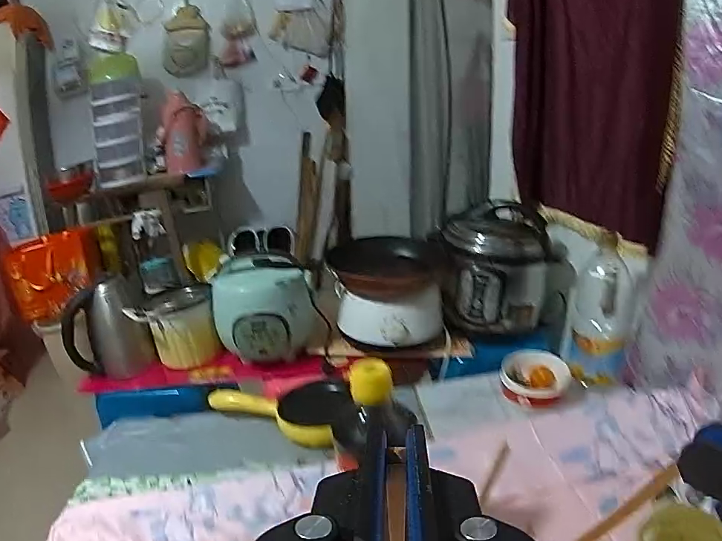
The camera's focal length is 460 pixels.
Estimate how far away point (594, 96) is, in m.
0.773
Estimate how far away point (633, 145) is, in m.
0.624
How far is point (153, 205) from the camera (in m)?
1.765
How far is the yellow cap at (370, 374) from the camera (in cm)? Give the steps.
Physical size ≈ 4.0 cm
Edge pixels: (369, 357), (372, 406)
Size in the image = √((372 − 369)² + (406 − 357)²) = 49 px
Distance from the camera = focal length × physical size ÷ size in the image = 460 × 4.0 ÷ 49 = 37.6 cm
